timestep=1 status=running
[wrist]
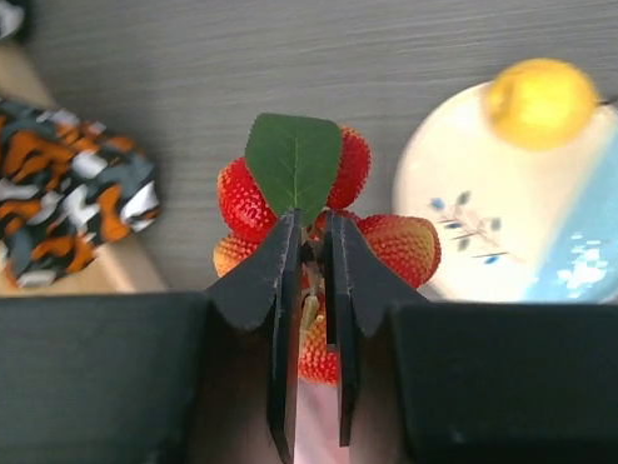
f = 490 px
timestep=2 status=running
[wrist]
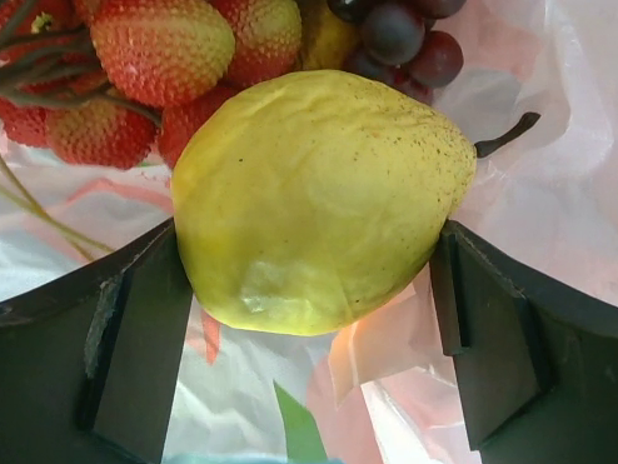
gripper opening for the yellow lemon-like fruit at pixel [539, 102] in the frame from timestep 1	7.3 centimetres
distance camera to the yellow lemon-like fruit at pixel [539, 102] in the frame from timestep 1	35.4 centimetres
